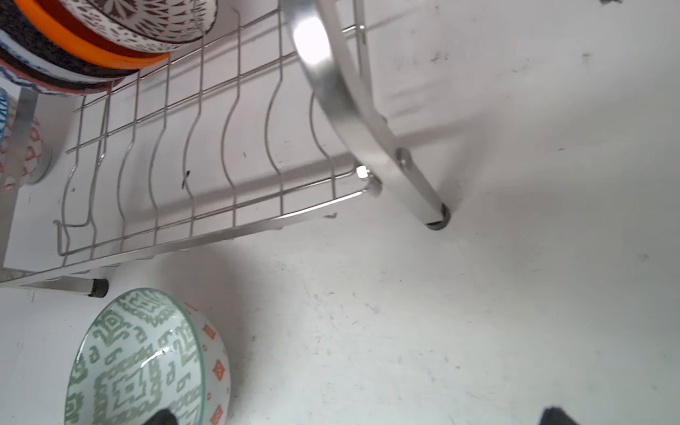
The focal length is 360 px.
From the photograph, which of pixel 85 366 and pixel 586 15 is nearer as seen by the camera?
pixel 586 15

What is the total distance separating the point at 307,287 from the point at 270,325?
0.123 ft

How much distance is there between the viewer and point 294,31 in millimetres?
102

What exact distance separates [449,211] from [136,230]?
0.279 meters

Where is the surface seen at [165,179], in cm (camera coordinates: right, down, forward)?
(-15.5, -2.8, 33.5)

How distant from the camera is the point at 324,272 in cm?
24.1

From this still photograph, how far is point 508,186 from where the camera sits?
20.1 cm

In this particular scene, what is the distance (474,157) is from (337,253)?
10.3 cm

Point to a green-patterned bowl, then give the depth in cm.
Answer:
(134, 376), 26.6 cm

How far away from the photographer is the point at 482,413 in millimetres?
181

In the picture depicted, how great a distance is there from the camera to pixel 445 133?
0.225m

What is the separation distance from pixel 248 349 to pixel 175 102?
0.226m

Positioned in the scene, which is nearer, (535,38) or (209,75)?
(535,38)

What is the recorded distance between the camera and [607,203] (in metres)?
0.177

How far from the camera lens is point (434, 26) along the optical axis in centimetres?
24.6

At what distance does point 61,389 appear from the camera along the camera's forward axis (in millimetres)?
337

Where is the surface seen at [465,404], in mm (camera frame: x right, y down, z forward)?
(66, 94, 185)

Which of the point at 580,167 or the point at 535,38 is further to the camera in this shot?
the point at 535,38
